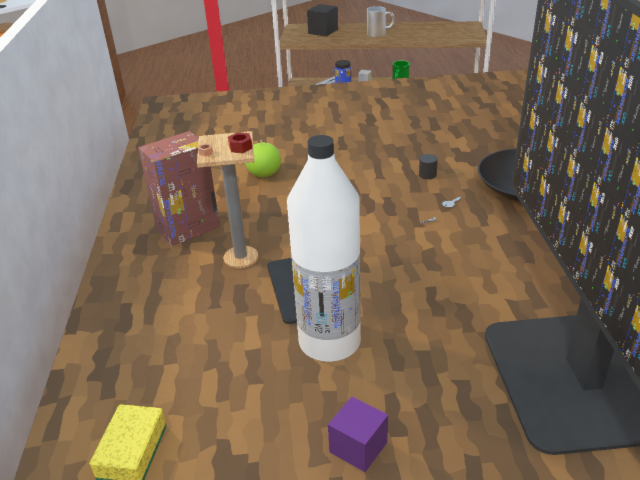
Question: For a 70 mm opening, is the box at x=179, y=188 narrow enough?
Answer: No.

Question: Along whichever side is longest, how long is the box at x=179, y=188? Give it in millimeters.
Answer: 175

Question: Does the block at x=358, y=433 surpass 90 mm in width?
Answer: No.

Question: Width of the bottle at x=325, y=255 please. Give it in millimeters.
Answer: 84

